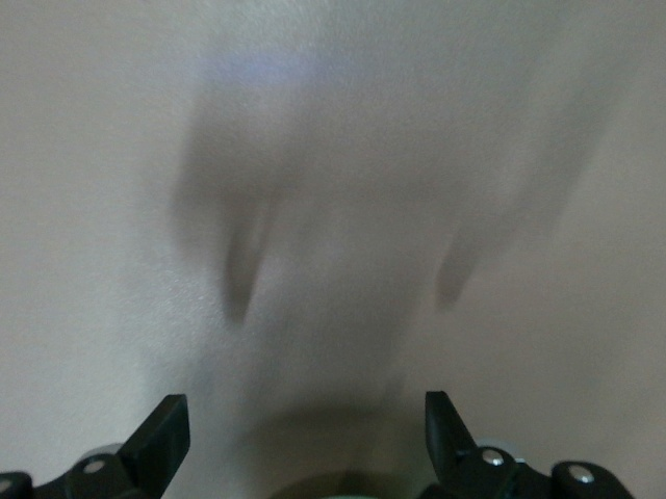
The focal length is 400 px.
Operator: How much more remote from the camera is the spot at pixel (238, 394) than the spot at pixel (99, 251)? I need it in inches.
Robot: Close to 1.2 inches.
Operator: How much more remote from the camera is the spot at pixel (537, 171) than the spot at pixel (34, 34)? I need it in inches.
Robot: Close to 1.2 inches.
Operator: What's the straight distance from the spot at pixel (34, 34) over to the spot at pixel (537, 171)? I need it in inches.
Robot: About 7.6 inches apart.
Operator: Let me know the depth of the spot at pixel (649, 282). I need it in inches.
Robot: Close to 7.5 inches.
Operator: Can you tell how far the spot at pixel (597, 253) is from the camera? I need it in inches.
Robot: Its depth is about 7.2 inches.
Operator: Is the spot at pixel (214, 282) less than 10 inches from the camera?
Robot: yes
Operator: Measure the straight-line distance from the spot at pixel (649, 282) to the spot at pixel (214, 282). I need it in inches.
Robot: My estimate is 8.0 inches.
